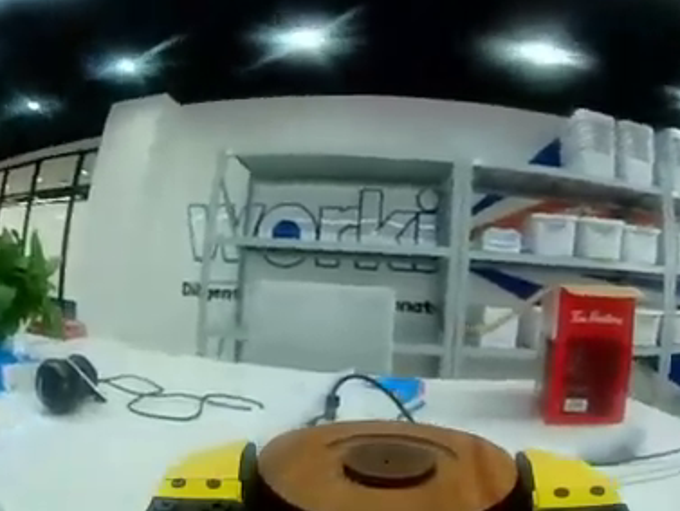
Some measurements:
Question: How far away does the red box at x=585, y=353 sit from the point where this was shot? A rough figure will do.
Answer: The z-distance from the camera to the red box at x=585, y=353 is 57cm.

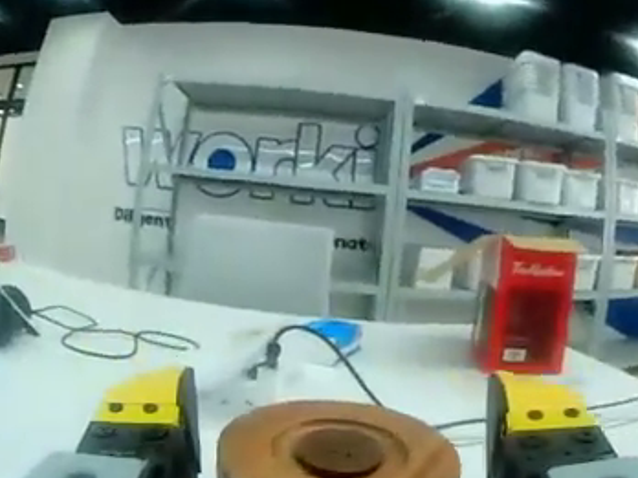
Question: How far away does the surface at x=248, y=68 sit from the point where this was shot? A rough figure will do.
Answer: The z-distance from the camera to the surface at x=248, y=68 is 267cm.

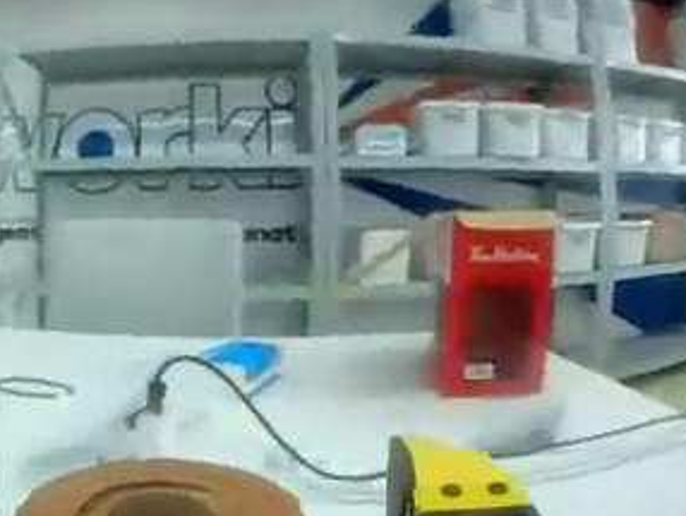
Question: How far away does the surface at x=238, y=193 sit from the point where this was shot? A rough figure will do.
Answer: The z-distance from the camera to the surface at x=238, y=193 is 266cm.

